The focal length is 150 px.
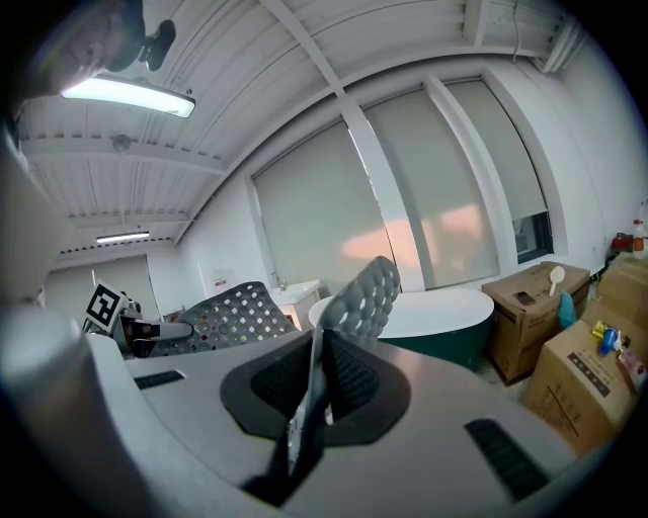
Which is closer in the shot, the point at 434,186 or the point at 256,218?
the point at 434,186

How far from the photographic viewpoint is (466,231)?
111.1 centimetres

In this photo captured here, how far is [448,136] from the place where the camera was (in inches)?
40.17

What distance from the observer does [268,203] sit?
2043mm

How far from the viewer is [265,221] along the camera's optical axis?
2101mm

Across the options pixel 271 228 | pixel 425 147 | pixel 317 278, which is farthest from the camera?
pixel 271 228

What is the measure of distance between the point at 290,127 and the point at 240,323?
217.6cm

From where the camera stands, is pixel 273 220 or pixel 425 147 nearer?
pixel 425 147

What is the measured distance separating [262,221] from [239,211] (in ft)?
1.38

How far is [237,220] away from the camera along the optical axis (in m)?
2.15

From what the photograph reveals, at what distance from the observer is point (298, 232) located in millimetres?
1879

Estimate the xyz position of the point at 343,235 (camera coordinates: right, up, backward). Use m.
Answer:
(0.206, 0.223, -1.634)

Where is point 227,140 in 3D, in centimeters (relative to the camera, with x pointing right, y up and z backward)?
(-130.3, 155.2, -154.6)

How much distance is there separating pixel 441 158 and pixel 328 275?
1.73 m

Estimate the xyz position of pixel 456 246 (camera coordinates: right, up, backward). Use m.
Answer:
(1.235, 0.089, -1.175)

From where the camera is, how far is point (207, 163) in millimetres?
1636

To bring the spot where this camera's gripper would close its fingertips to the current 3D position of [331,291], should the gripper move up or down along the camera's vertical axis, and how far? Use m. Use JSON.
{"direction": "down", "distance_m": 0.375}

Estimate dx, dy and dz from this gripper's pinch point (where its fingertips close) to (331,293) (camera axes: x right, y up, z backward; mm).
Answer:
(89, -400, -1671)

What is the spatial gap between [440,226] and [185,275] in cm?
590.4

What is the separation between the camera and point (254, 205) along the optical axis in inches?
81.71

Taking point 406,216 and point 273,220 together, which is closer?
point 406,216

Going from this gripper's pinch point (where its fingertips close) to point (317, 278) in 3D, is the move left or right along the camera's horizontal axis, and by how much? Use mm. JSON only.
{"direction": "left", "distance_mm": 82}

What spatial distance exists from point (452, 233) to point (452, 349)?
1054 millimetres

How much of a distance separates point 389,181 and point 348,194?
18.01 inches

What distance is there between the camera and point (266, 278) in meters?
1.99

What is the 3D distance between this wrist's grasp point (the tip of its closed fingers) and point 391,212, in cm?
137.4

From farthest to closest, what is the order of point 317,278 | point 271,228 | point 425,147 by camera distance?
point 271,228, point 317,278, point 425,147
